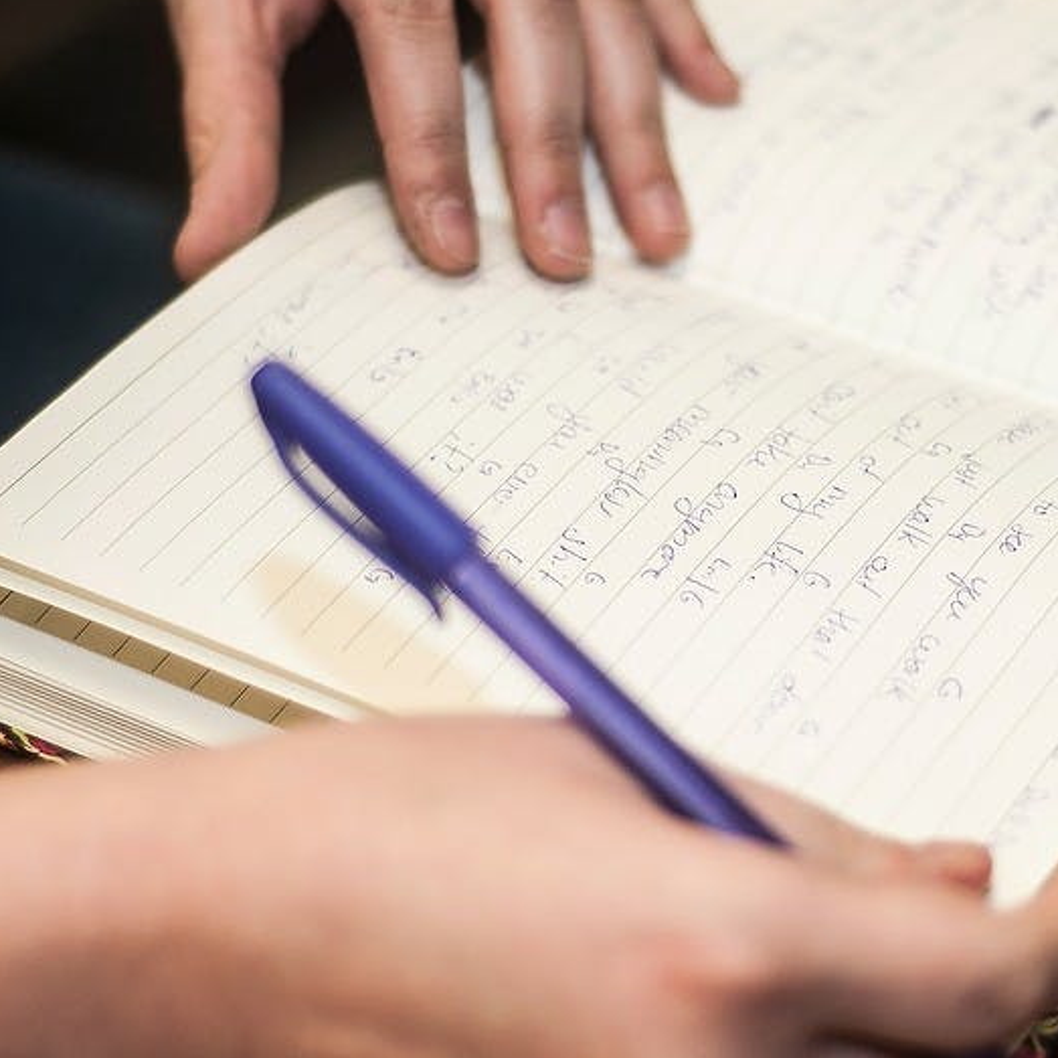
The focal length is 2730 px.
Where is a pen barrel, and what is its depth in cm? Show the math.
Location: (601, 702)
Opposite edges: (452, 565), (779, 844)
Apparent size = √((779 - 452)² + (844 - 565)²) = 430 px
Actual size ≈ 5.2 cm
Depth = focal length × actual size / apparent size = 2730 × 5.2 / 430 = 33.0 cm
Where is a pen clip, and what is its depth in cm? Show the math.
Location: (357, 480)
Opposite edges: (253, 373), (444, 585)
Apparent size = √((444 - 253)² + (585 - 373)²) = 285 px
Actual size ≈ 3.7 cm
Depth = focal length × actual size / apparent size = 2730 × 3.7 / 285 = 35.4 cm
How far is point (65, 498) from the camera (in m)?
0.40
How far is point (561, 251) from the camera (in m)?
0.46
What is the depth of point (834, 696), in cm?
37.2
